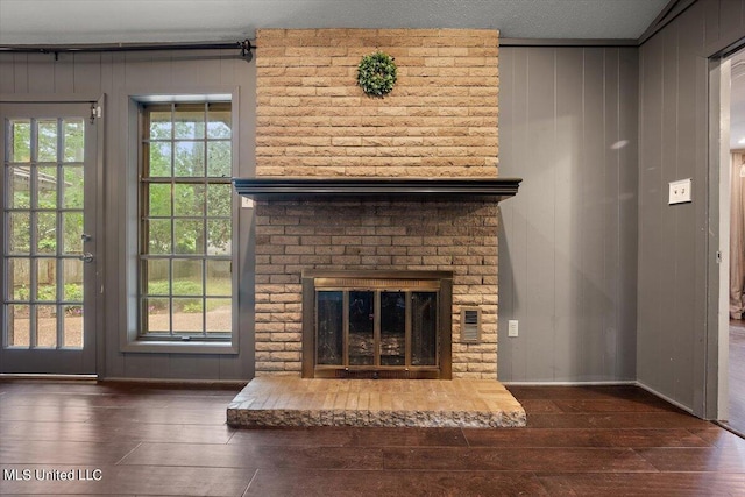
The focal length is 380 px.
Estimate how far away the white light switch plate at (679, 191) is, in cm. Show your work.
Edges: (679, 179), (679, 204)
Actual size ≈ 15.1 cm
Apparent size = 204 - 179 = 25 px
Distance = focal length * actual size / apparent size = 380 * 15.1 / 25 = 229.5 cm
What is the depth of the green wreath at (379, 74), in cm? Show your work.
Edges: (376, 51), (376, 97)
Actual size ≈ 32.2 cm
Apparent size = 97 - 51 = 46 px
Distance = focal length * actual size / apparent size = 380 * 32.2 / 46 = 266.0 cm
